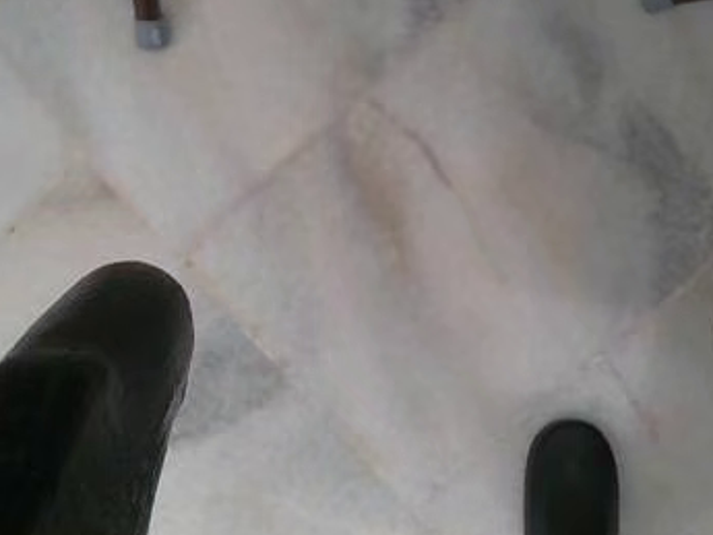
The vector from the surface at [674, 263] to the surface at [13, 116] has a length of 54.2 cm.
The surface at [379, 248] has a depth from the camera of 65.9 cm.
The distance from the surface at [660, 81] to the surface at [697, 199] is 9.7 cm.
